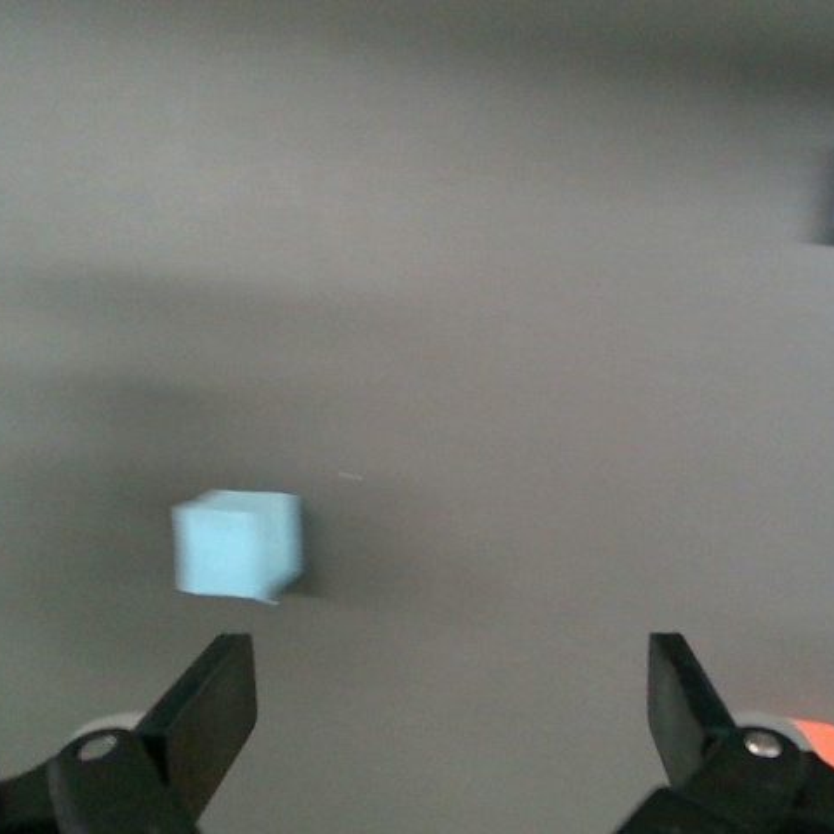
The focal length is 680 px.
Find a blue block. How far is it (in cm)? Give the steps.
Location: (237, 537)
Edges: (176, 547), (299, 547)
Apparent size = 299 - 176 = 123 px
Real size ~ 8.9 cm
Distance from the camera = focal length * real size / apparent size = 680 * 8.9 / 123 = 49.2 cm
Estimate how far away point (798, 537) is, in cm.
47.3
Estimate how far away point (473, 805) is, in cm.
52.9
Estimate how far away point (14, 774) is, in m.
0.575
